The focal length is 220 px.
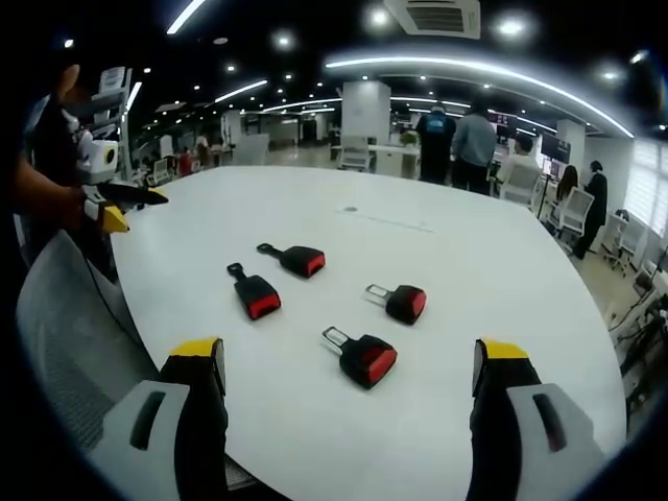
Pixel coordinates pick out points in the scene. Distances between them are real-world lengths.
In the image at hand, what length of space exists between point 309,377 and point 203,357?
166 millimetres

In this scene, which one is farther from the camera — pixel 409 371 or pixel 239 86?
pixel 239 86

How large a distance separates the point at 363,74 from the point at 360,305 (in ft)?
18.84

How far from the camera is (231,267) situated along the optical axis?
0.38 m

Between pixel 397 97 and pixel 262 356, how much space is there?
21.267ft

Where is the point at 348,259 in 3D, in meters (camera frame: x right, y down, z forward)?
(0.016, 0.022, 0.425)

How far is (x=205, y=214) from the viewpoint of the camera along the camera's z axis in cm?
67.7

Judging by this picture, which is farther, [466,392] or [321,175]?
[321,175]

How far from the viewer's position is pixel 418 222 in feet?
1.93

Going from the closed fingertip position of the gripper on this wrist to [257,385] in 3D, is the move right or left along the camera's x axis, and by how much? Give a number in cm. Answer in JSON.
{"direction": "left", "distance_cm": 9.4}

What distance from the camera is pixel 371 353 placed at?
211mm

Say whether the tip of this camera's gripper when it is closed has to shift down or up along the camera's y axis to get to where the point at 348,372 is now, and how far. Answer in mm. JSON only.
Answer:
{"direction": "down", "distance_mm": 71}

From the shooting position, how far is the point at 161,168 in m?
3.62

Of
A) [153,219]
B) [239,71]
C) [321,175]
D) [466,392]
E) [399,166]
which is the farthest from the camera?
[239,71]

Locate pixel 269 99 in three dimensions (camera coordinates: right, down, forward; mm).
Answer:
(-2058, -4364, 5213)

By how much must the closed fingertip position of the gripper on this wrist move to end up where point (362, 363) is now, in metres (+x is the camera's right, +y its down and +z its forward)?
(0.019, 0.056, 0.076)

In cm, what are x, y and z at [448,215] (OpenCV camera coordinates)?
(35.1, -10.4, 65.0)

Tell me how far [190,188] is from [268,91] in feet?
18.03

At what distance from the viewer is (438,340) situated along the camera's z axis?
249 mm

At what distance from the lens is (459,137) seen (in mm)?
1980

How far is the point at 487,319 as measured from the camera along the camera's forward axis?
26.9cm

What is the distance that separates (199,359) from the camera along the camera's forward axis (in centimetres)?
7.4

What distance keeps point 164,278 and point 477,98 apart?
3.18 meters

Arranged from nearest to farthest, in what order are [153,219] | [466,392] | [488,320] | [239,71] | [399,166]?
[466,392] < [488,320] < [153,219] < [399,166] < [239,71]

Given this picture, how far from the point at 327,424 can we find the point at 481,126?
2.74m

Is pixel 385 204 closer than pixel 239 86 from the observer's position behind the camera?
Yes

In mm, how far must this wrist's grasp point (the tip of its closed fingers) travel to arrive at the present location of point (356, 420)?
114
